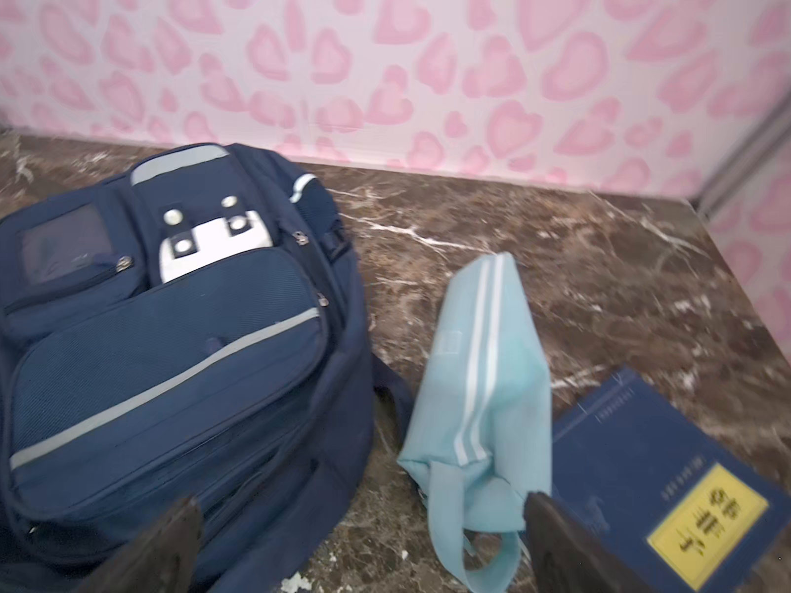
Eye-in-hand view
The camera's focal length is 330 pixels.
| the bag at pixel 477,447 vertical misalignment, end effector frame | down by 12.1 centimeters |
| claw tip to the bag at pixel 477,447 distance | 18.9 centimeters |
